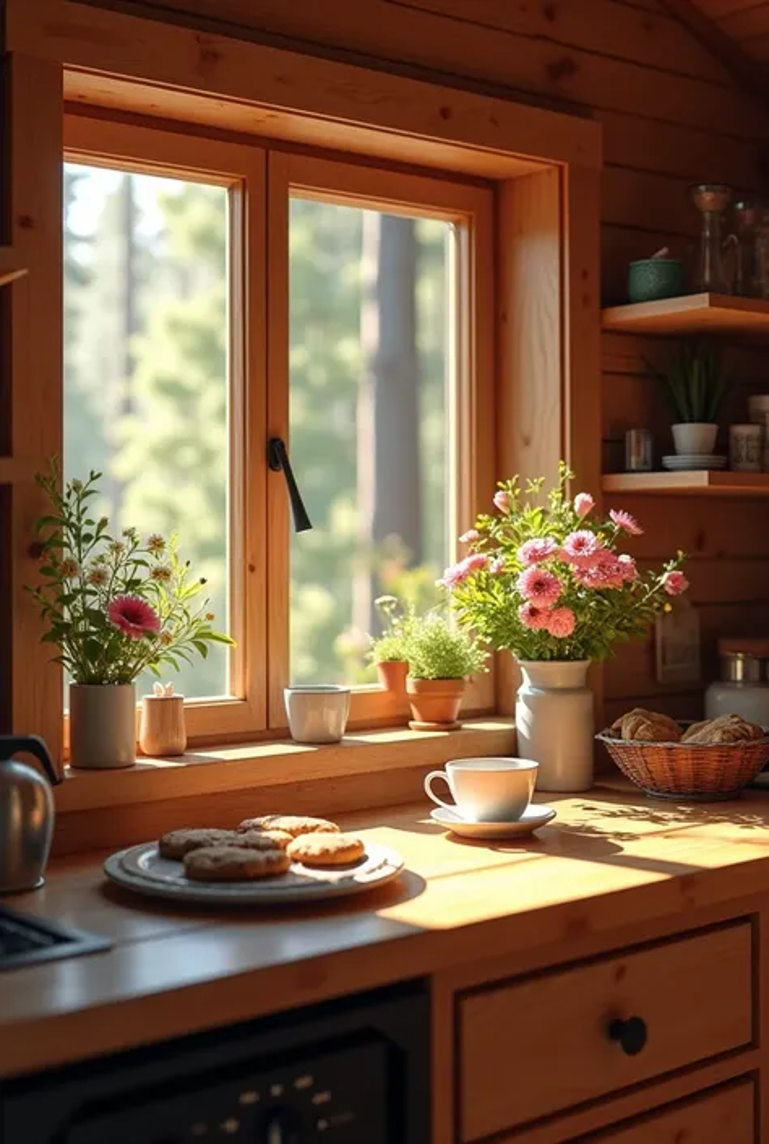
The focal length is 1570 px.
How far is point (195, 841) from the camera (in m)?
1.960
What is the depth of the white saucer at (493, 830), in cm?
221.3
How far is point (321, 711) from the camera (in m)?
2.465
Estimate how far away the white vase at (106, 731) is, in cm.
219.9
